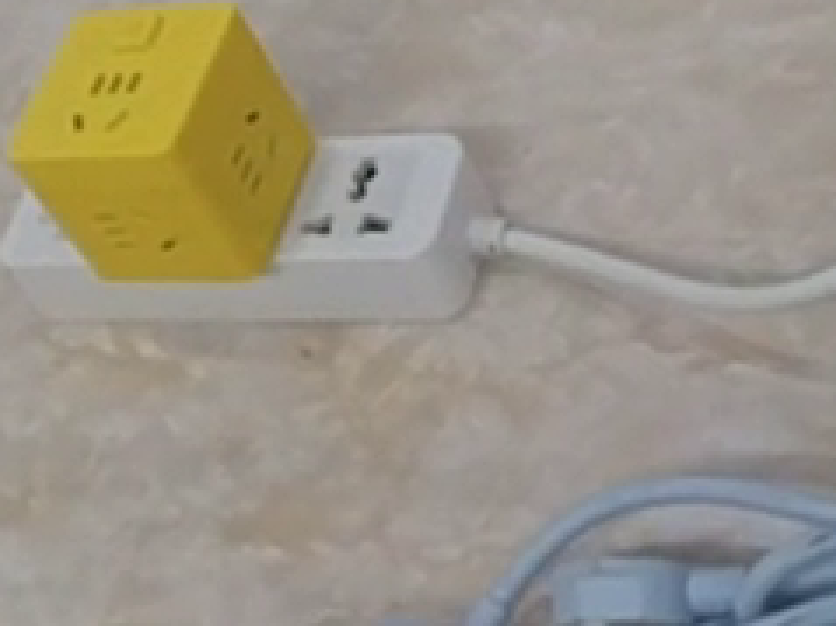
Prompt: Which of the white plug or the yellow cube at <162, 141> would come nearer the other if slid leftward in the camera's view?
[A] the white plug [B] the yellow cube
Response: A

Prompt: Between the claim that the white plug is further left than the yellow cube at <162, 141> and the claim that the yellow cube at <162, 141> is further left than the white plug, which is mistaken, the first claim or the second claim?
[A] the second claim [B] the first claim
Response: B

